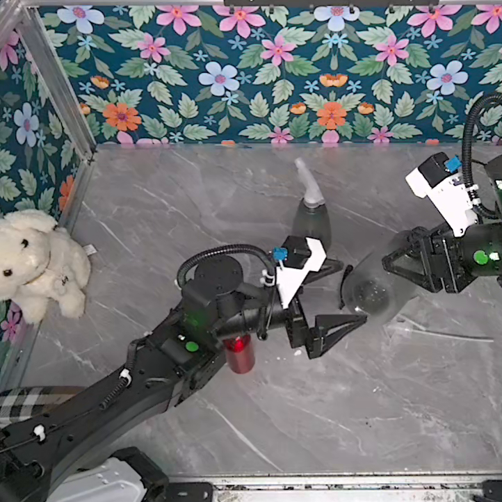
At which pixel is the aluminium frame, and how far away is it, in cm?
(22, 3), 94.9 cm
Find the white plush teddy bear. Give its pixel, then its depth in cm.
(25, 258), 83.5 cm
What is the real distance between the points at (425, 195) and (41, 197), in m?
0.87
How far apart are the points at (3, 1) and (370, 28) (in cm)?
69.4
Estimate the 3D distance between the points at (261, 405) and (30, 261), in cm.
45.2
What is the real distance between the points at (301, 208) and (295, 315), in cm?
34.6
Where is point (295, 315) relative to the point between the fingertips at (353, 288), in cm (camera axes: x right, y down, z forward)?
-7.8, 1.9, -7.3
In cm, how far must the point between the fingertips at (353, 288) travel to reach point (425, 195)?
19.0
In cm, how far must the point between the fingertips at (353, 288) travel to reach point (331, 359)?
26.5
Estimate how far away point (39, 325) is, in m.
0.96
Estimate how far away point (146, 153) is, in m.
1.23
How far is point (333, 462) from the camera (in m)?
0.80
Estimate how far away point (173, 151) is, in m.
1.24
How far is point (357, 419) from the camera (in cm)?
83.9
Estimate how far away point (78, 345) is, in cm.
92.6
